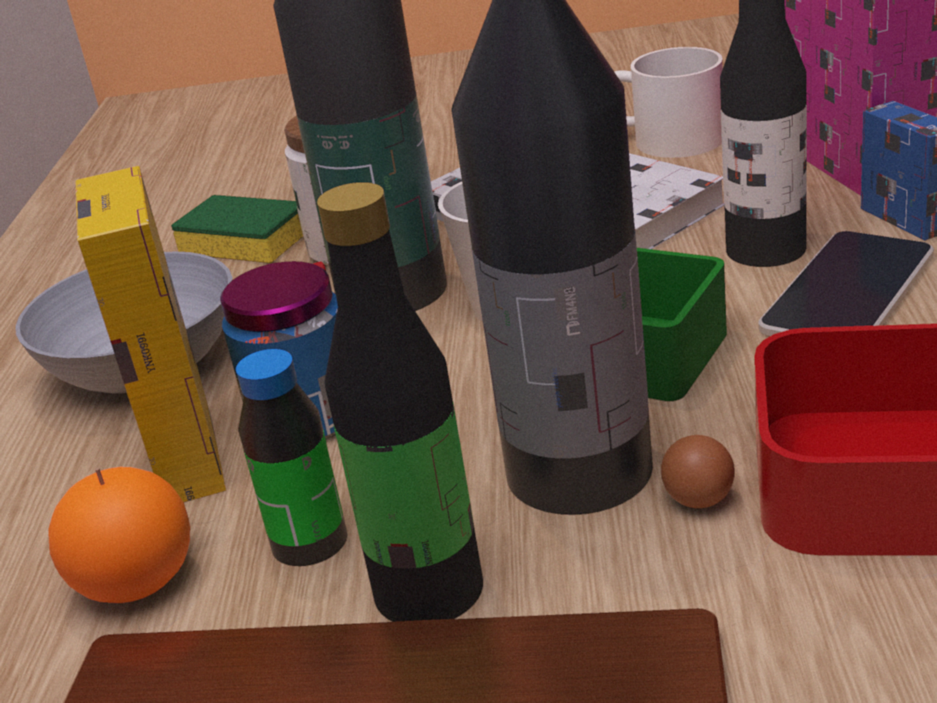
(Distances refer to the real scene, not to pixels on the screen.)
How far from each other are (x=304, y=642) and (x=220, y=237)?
0.509 meters

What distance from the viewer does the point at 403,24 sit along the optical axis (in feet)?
2.861

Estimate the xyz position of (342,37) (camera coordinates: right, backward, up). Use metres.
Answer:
(-0.084, -0.839, 0.209)

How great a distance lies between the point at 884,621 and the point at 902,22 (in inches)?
20.20

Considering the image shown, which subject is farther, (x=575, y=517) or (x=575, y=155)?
(x=575, y=517)

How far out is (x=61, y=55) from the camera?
291.4 cm

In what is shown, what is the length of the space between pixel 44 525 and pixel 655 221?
1.647 ft

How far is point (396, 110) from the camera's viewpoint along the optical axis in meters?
0.878

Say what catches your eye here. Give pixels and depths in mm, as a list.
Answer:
- bottle (395, 423): 588 mm
- phone (849, 283): 881 mm

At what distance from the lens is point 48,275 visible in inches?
43.27

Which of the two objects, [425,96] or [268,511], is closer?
[268,511]

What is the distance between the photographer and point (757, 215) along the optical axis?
91.6cm

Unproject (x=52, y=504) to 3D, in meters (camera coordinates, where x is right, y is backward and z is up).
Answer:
(-0.263, -0.795, -0.097)

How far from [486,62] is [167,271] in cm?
27.0

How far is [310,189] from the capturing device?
997 mm

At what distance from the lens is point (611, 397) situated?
680mm

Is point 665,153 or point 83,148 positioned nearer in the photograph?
point 665,153

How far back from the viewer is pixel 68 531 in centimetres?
66.7
